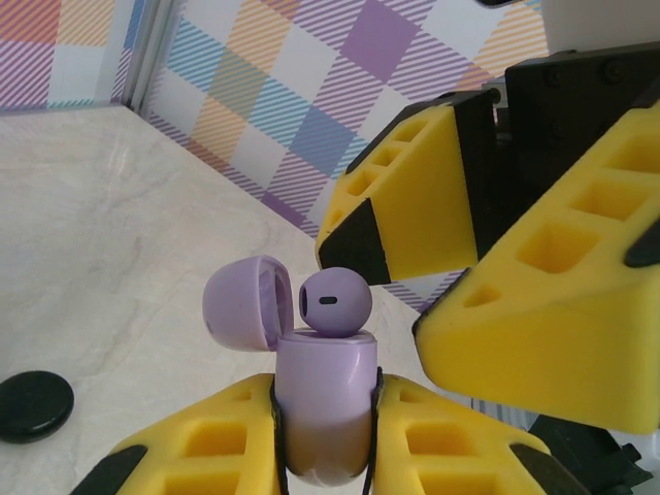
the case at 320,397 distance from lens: 7.1 cm.
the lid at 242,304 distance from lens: 8.2 cm.
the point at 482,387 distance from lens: 7.3 cm.
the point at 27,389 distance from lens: 27.2 cm.
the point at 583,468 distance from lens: 34.8 cm.
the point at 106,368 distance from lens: 32.9 cm.
